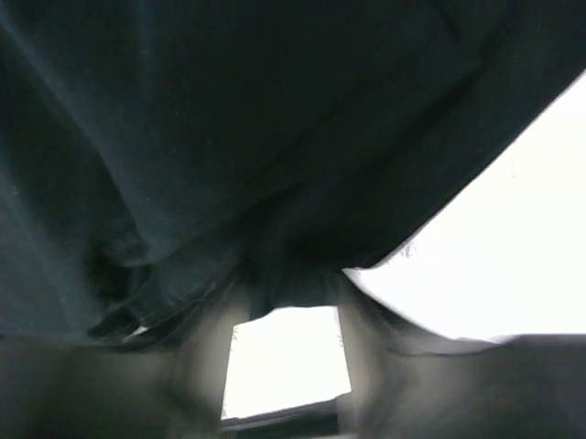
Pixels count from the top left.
### need distance pixel x=457, y=309 to pixel x=280, y=350
Measure in inches. Roughly is fine. Just the number.
4

### What's the spatial distance between the shirt located at x=229, y=110 and pixel x=553, y=33 (inches)? Roughly is fine. Just the number.
4

### the depth at the shirt located at x=229, y=110 (inches)? Roughly is fine. Just the number.
5

### What's the camera's distance to pixel x=457, y=309 (inches)? Roughly is fine. Just the number.
6

### Length of the straight line joining pixel x=222, y=286 and pixel x=420, y=423 (inches)? Roughly is fine. Just the number.
3

